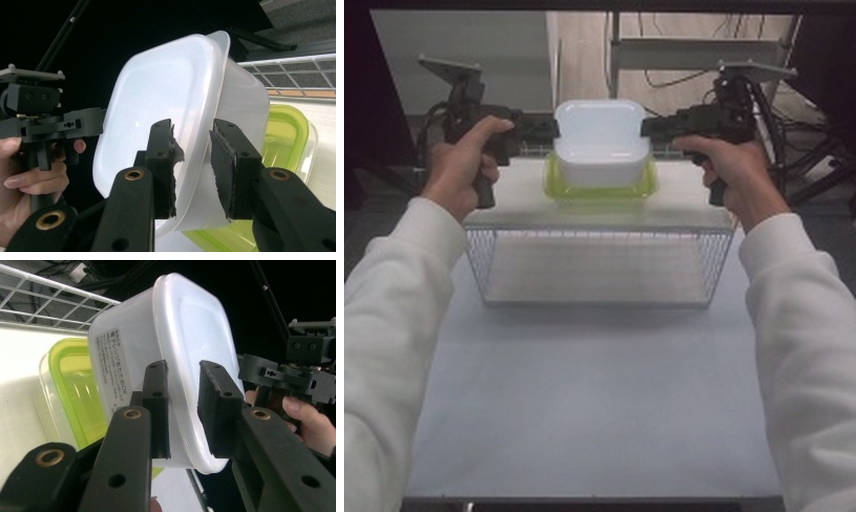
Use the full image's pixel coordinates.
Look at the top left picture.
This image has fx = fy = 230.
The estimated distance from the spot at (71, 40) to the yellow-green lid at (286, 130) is 117.2 cm.
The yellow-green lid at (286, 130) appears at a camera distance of 15.5 cm.
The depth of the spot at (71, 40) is 110.6 cm.
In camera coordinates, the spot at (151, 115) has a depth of 14.9 cm.
